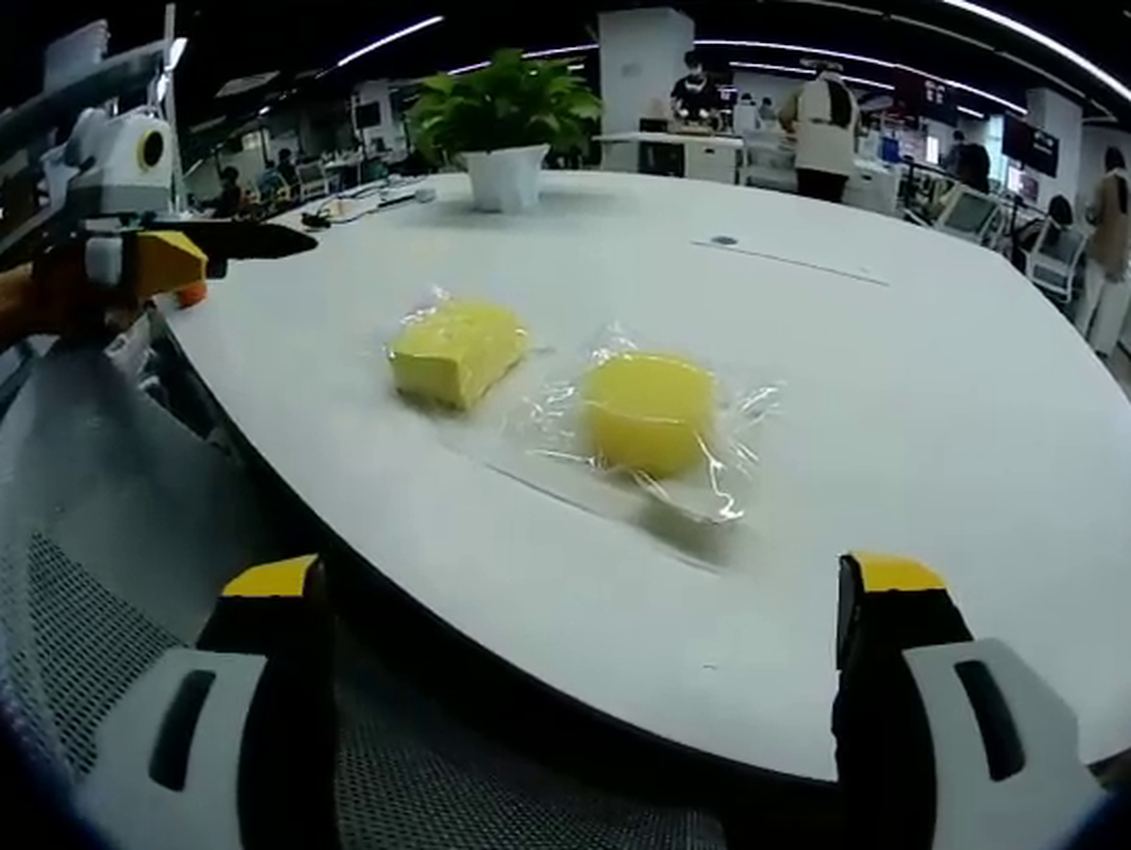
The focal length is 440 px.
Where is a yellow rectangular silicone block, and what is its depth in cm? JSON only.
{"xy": [458, 349], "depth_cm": 29.5}
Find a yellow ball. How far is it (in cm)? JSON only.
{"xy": [647, 401], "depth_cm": 23.9}
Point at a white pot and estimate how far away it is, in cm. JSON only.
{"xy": [504, 177], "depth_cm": 75.6}
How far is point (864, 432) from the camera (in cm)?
25.8
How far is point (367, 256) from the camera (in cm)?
65.2
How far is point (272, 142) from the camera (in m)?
4.38
